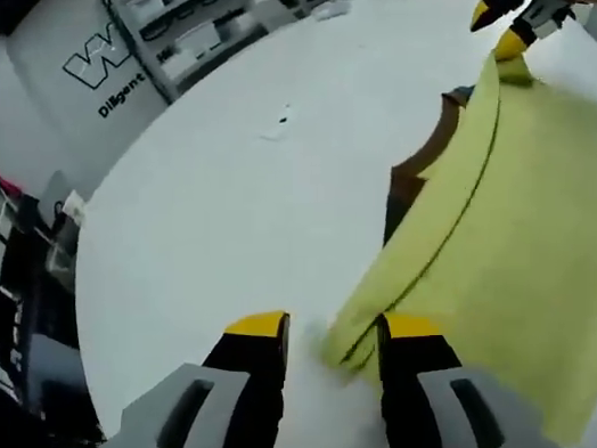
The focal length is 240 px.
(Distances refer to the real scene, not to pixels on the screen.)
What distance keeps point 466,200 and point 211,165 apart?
27.9cm

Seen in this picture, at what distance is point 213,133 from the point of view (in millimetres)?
344

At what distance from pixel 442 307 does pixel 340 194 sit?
0.369 ft

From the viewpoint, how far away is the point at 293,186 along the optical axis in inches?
8.29

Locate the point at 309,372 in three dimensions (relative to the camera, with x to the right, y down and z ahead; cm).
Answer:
(0.4, 8.9, 12.6)

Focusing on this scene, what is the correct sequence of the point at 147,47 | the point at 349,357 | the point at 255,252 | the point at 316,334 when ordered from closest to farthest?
the point at 349,357, the point at 316,334, the point at 255,252, the point at 147,47

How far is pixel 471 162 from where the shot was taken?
0.470 ft

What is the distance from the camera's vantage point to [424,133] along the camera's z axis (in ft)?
0.598

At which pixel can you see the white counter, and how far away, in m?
(240,197), 0.231 m

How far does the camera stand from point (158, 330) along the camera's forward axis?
187 mm

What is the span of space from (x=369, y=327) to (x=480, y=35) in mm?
530

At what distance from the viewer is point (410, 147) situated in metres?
0.180

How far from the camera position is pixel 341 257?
15.8 centimetres

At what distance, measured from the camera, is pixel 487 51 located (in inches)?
8.60

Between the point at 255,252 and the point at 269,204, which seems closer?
the point at 255,252

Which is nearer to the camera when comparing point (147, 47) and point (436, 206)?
point (436, 206)

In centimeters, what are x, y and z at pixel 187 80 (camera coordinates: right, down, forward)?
(-107.5, -129.0, 178.9)

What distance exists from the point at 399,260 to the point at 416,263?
1.0cm
